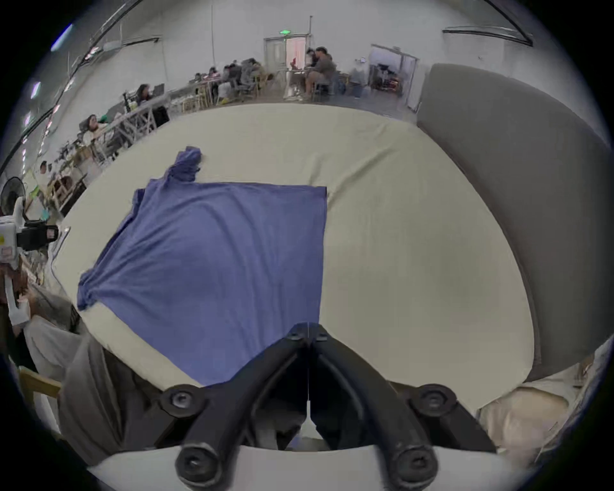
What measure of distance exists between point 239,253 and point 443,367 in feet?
1.238

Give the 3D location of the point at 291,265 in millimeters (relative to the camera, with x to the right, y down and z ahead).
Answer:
(-24, 31, 280)

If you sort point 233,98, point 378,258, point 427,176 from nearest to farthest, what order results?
1. point 378,258
2. point 427,176
3. point 233,98

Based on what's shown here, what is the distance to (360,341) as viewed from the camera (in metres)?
0.216

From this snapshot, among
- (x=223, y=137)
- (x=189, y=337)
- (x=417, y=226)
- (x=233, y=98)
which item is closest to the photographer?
(x=189, y=337)

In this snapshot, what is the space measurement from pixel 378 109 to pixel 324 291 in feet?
16.621

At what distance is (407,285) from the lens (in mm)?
264

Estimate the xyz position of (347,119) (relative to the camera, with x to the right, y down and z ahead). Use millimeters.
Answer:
(211, -658, 787)

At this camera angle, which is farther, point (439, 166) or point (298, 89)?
point (298, 89)

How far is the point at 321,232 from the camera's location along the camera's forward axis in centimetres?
32.1

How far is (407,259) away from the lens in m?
0.294

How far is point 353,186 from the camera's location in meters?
0.412

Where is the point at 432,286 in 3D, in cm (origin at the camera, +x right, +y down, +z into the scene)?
(21.6, 7.1, 26.2)

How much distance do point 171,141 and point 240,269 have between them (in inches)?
34.99

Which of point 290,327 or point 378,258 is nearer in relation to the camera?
point 290,327

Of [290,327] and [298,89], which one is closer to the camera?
[290,327]

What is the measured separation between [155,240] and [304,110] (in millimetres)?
1027

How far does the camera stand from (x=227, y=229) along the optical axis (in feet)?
1.031

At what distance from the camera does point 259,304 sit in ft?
0.798

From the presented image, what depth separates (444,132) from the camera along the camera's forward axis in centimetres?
63.8

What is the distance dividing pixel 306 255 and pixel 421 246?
8.95 inches

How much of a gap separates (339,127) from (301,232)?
643mm

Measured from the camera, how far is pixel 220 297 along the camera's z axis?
0.243 meters
